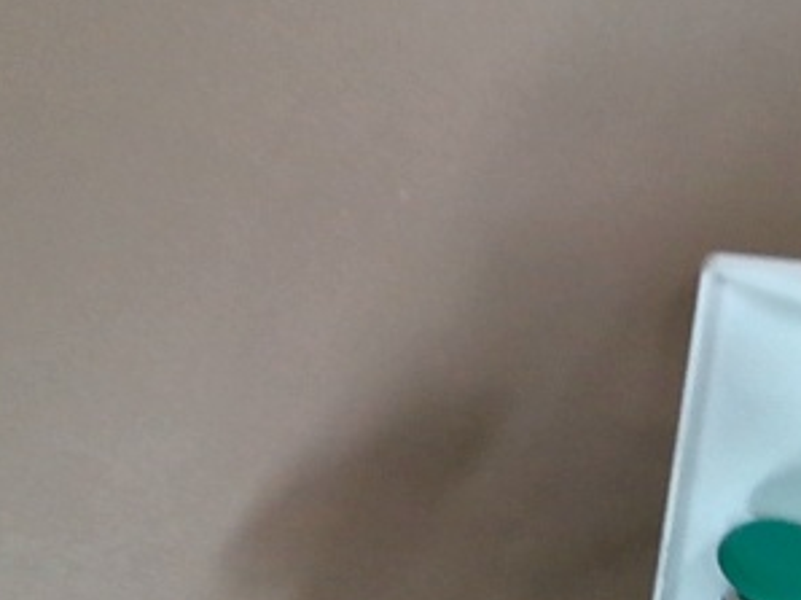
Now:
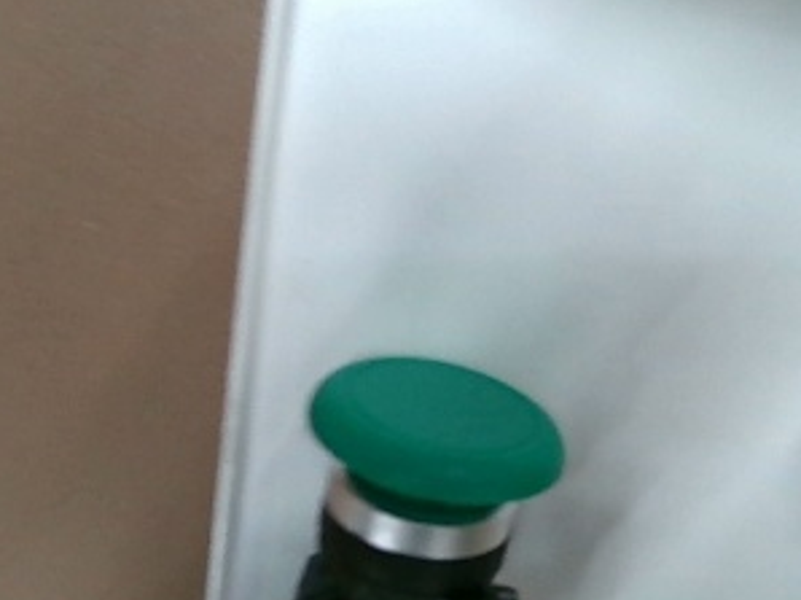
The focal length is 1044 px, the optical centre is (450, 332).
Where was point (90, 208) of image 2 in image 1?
[522, 378]
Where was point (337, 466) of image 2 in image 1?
[731, 587]
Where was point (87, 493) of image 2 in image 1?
[516, 552]
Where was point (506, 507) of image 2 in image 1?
out of view
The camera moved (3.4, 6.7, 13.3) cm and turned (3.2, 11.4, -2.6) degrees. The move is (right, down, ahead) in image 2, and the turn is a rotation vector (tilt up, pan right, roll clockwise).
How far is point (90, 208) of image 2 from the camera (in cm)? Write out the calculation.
Match in image 1: (522, 378)
Lens distortion: small
Corrected for the turn = (522, 378) rotated by (-3.2, -11.4, 2.6) degrees = (310, 436)
Disparity in y = 436 - 208 = 228 px
Pixels from centre = 436 - 332 = 104 px
Depth = (focal length * move down - pixels from centre * move ahead) / disparity = (1044 * 6.7 - 104 * 13.3) / 228 = (6994.8 - 1383.2) / 228 = 5611.6 / 228 = 24.6 cm
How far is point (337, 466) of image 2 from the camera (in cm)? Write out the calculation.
Match in image 1: (731, 587)
Lens distortion: small
Corrected for the turn = (731, 587) rotated by (-3.2, -11.4, 2.6) degrees = (507, 648)
Disparity in y = 648 - 466 = 182 px
Pixels from centre = 648 - 332 = 316 px
Depth = (focal length * move down - pixels from centre * move ahead) / disparity = (1044 * 6.7 - 316 * 13.3) / 182 = (6994.8 - 4202.8) / 182 = 2792 / 182 = 15.3 cm
